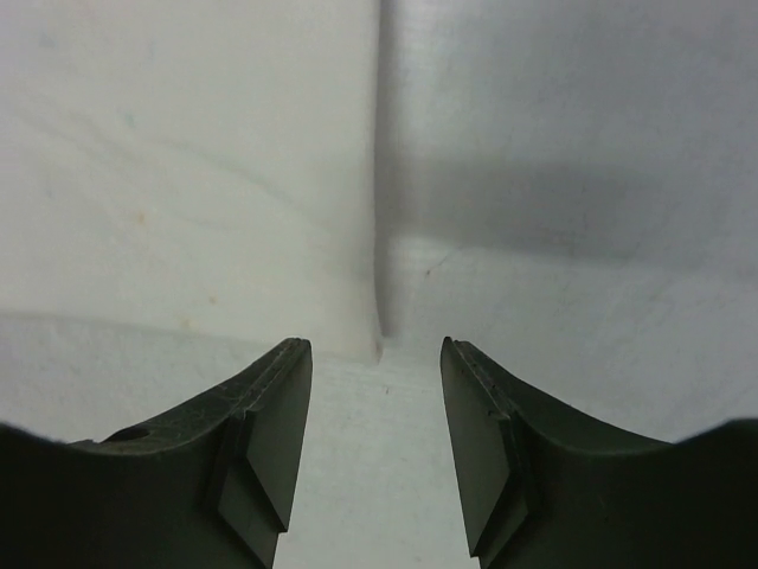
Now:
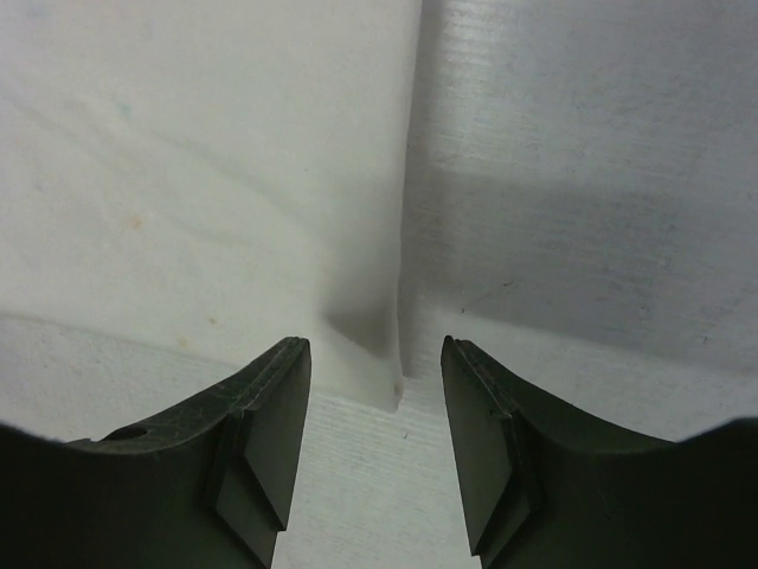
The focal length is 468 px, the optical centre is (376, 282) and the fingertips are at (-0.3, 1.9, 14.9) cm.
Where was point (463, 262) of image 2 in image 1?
[426, 231]
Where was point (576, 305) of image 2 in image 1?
[518, 258]
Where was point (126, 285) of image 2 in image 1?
[131, 276]
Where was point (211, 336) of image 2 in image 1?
[212, 314]
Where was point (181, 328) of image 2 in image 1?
[184, 310]
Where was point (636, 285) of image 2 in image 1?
[563, 237]
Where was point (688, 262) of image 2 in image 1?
[599, 216]
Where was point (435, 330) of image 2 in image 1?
[406, 291]
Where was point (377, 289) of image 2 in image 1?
[356, 260]
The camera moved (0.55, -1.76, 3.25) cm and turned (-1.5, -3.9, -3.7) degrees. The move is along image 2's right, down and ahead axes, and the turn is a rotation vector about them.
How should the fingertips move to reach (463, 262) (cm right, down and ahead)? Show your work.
In image 1: (426, 231)
Lens distortion: small
Without the rotation = (426, 231) rotated by (1.5, 3.9, 3.7) degrees = (462, 222)
Shift in y = 222 − 262 = -40 px
Pixels from centre = 222 − 282 = -60 px
Depth = (focal length × move down − pixels from centre × move ahead) / shift = (468 × (-1.76) − (-60) × 3.25) / (-40) = (-823.68 − (-195)) / (-40) = -628.68 / (-40) = 15.7 cm
Right of the camera = (x − centre x) × depth / focal length = (463 − 376) × 15.7 / 468 = 2.9 cm
Down from the camera = (y − centre y) × depth / focal length = (262 − 282) × 15.7 / 468 = -0.7 cm
Offset = (right, down, depth) − fingertips = (2.9, -0.7, 15.7) − (-0.3, 1.9, 14.9) = (3.2, -2.6, 0.8) cm
Between the fingers? no
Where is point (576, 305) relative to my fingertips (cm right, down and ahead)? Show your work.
In image 1: (518, 258)
Lens distortion: small
Without the rotation = (518, 258) rotated by (1.5, 3.9, 3.7) degrees = (555, 255)
Shift in y = 255 − 305 = -50 px
Pixels from centre = 255 − 282 = -27 px
Depth = (focal length × move down − pixels from centre × move ahead) / shift = (468 × (-1.76) − (-27) × 3.25) / (-50) = (-823.68 − (-87.75)) / (-50) = -735.93 / (-50) = 14.7 cm
Right of the camera = (x − centre x) × depth / focal length = (576 − 376) × 14.7 / 468 = 6.3 cm
Down from the camera = (y − centre y) × depth / focal length = (305 − 282) × 14.7 / 468 = 0.7 cm
Offset = (right, down, depth) − fingertips = (6.3, 0.7, 14.7) − (-0.3, 1.9, 14.9) = (6.6, -1.2, -0.2) cm
Between the fingers? no
